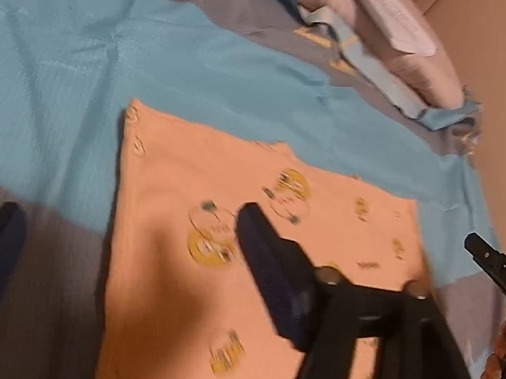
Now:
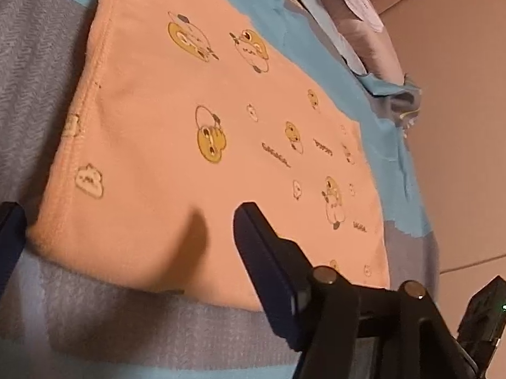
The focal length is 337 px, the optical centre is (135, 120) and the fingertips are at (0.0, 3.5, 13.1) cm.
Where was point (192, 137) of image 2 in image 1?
[207, 366]
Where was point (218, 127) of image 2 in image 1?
[235, 343]
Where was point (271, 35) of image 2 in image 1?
[315, 146]
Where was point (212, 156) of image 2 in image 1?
[229, 372]
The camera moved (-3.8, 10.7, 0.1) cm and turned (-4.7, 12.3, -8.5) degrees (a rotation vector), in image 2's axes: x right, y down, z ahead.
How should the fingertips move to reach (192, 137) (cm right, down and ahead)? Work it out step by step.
Match in image 1: (207, 366)
Lens distortion: too large to triangulate
Estimated depth ≈ 15.3 cm
Right of the camera = (x − centre x) × depth / focal length = (192 − 135) × 15.3 / 337 = 2.6 cm
Down from the camera = (y − centre y) × depth / focal length = (137 − 120) × 15.3 / 337 = 0.8 cm
Offset = (right, down, depth) − fingertips = (2.6, 0.8, 15.3) − (0.0, 3.5, 13.1) = (2.6, -2.7, 2.2) cm
Between the fingers? no
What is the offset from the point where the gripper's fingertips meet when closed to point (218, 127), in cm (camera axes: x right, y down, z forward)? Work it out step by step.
Match in image 1: (235, 343)
Lens distortion: too large to triangulate
Estimated depth ≈ 16.8 cm
Right of the camera = (x − centre x) × depth / focal length = (218 − 135) × 16.8 / 337 = 4.1 cm
Down from the camera = (y − centre y) × depth / focal length = (127 − 120) × 16.8 / 337 = 0.3 cm
Offset = (right, down, depth) − fingertips = (4.1, 0.3, 16.8) − (0.0, 3.5, 13.1) = (4.1, -3.2, 3.7) cm
Between the fingers? no
